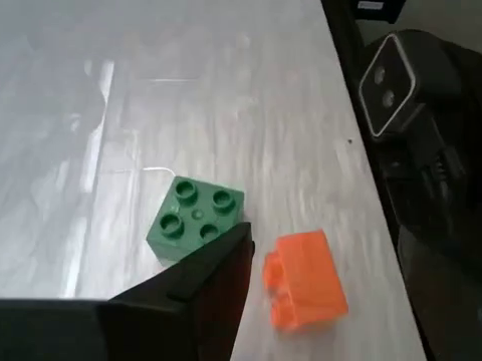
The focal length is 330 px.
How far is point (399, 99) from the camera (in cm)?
16.0
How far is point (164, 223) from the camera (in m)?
0.130
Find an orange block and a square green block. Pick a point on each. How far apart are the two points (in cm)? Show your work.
Orange block: pixel (304, 279), depth: about 11.5 cm
Square green block: pixel (196, 217), depth: about 13.4 cm
Difference in the image plane: about 4.8 cm
Depth difference = 13.4 - 11.5 = 1.9 cm
Straight-line distance = sqrt(difference in the image plane^2 + depth difference^2) = sqrt(4.8^2 + 1.9^2) = 5.2 cm
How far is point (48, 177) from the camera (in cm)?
15.7
